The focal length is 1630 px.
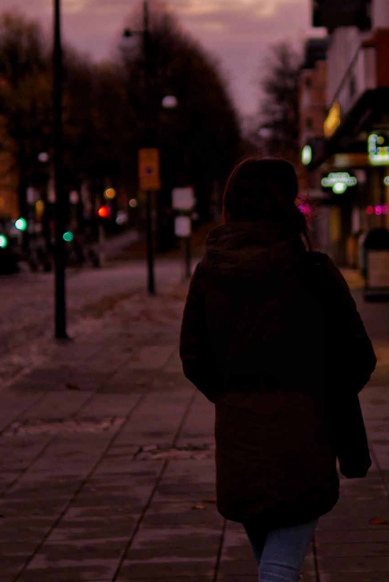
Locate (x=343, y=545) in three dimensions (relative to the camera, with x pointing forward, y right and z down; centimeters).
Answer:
(786, 72, 122)

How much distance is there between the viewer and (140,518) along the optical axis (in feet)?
28.8

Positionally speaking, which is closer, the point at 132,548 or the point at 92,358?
the point at 132,548

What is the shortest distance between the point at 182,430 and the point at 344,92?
23.9 metres

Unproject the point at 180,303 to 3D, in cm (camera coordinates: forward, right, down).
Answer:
(3399, -28, 25)

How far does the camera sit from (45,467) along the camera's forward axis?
10.7 metres

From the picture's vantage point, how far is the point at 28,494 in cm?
967

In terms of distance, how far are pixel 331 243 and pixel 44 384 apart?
5110 centimetres

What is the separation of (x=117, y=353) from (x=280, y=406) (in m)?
15.3

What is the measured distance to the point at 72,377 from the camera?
1695 centimetres

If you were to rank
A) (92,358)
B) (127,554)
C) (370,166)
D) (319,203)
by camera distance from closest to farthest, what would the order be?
(127,554) < (92,358) < (370,166) < (319,203)

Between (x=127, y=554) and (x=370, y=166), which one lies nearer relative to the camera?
(x=127, y=554)

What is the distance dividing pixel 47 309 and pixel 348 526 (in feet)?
87.1

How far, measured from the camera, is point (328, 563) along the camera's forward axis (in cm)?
748

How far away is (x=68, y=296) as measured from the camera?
40.9 meters

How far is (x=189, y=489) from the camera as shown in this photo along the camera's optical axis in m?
9.67

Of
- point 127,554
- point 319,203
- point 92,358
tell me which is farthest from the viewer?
point 319,203

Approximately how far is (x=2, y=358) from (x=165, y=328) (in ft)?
14.3

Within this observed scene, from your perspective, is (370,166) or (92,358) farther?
(370,166)

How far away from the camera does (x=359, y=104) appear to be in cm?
2790

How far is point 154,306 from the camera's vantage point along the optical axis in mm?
32289

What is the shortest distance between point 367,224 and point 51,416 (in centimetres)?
3491

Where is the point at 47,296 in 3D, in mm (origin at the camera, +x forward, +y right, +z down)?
(41475, -3708, 139)
